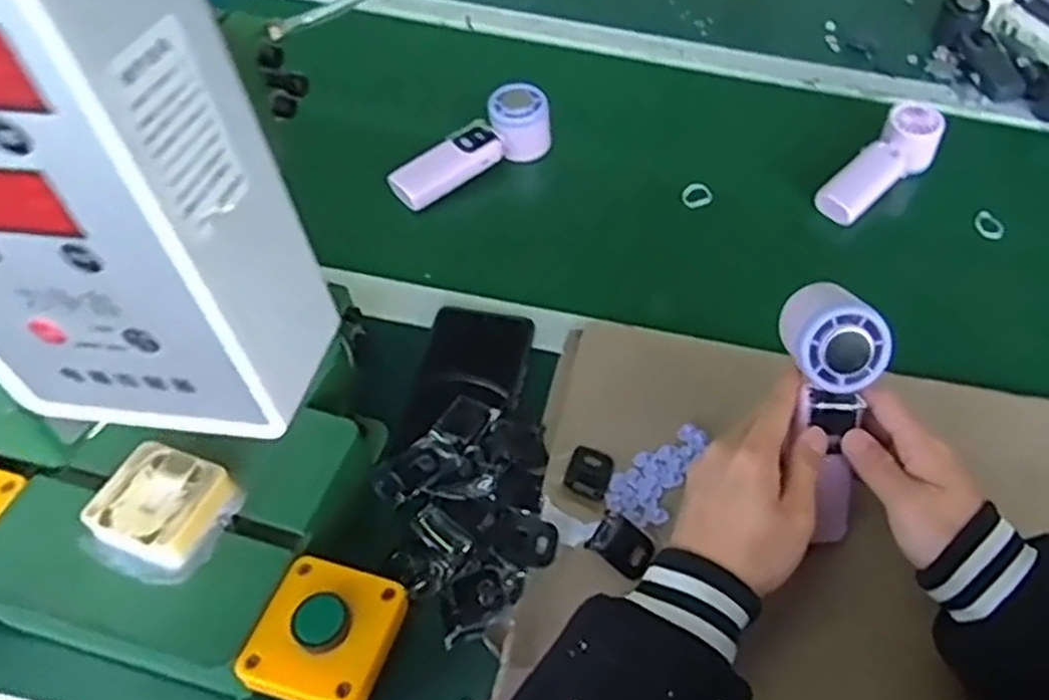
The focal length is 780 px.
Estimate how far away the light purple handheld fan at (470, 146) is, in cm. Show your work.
Edge pixels: (406, 207), (547, 97)
Physical span ~ 16.9 cm
Span in pixels = sqrt((547 - 406)**2 + (207 - 97)**2) = 179 px
Distance from the camera = focal length * physical span / span in pixels = 780 * 16.9 / 179 = 73.6 cm
